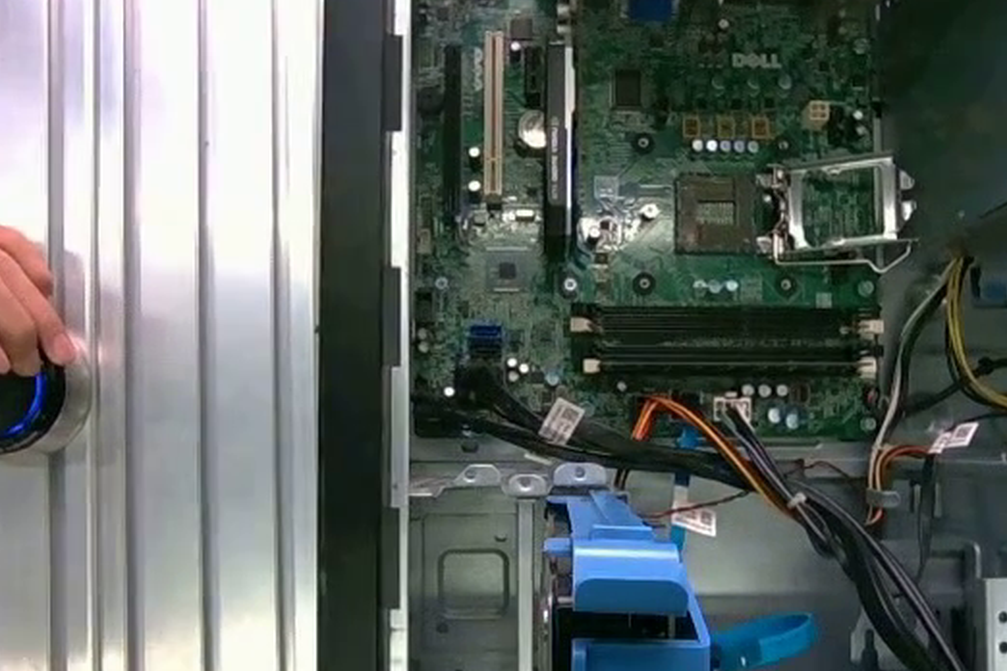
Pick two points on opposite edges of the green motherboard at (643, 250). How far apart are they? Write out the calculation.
Actual size ≈ 20.7 cm
Opposite edges: (636, 409), (654, 22)
Apparent size = √((654 - 636)² + (409 - 22)²) = 387 px
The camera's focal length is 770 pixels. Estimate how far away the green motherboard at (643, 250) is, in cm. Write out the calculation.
Depth = focal length · actual size / apparent size = 770 · 20.7 / 387 = 41.2 cm
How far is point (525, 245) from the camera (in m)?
0.40
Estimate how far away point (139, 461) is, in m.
0.40
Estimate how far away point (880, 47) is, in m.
0.41
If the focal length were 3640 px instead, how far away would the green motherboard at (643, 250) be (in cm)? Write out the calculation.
Depth = focal length · actual size / apparent size = 3640 · 20.7 / 387 = 194.7 cm
